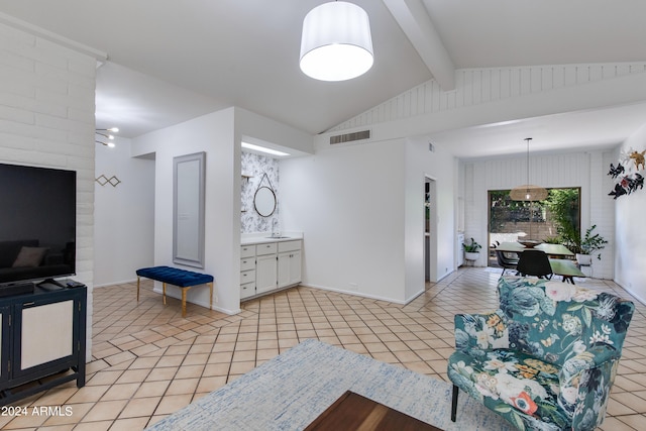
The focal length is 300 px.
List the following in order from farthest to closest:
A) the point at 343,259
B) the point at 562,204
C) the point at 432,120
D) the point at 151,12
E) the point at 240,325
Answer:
the point at 562,204 → the point at 343,259 → the point at 432,120 → the point at 240,325 → the point at 151,12

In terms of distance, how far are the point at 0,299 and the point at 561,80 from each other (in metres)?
5.19

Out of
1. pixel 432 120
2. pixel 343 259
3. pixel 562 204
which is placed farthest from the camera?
pixel 562 204

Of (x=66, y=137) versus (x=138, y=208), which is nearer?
(x=66, y=137)

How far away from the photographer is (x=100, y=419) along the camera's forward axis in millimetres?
1890

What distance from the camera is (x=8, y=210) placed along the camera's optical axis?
2082mm

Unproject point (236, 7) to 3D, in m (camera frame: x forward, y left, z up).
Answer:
(2.53, 0.73, 1.75)

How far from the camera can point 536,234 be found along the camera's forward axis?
745 centimetres

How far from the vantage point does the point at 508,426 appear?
1.85m

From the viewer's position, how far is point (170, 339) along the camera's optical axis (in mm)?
3092

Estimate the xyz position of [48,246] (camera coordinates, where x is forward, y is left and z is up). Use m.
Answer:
(2.26, 2.06, -0.23)

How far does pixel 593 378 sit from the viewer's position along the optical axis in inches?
54.7

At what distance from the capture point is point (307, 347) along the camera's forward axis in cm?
289

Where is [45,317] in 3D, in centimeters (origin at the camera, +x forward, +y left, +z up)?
(207, 191, -70)

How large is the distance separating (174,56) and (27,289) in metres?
2.29

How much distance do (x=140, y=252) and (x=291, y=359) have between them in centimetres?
444

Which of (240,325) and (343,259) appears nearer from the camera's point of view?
(240,325)

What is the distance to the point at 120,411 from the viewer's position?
197cm

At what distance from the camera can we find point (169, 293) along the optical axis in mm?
4629

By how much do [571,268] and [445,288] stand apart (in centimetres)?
180

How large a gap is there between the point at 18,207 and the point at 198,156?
7.31ft

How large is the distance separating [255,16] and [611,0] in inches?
110

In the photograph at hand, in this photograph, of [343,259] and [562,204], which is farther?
[562,204]
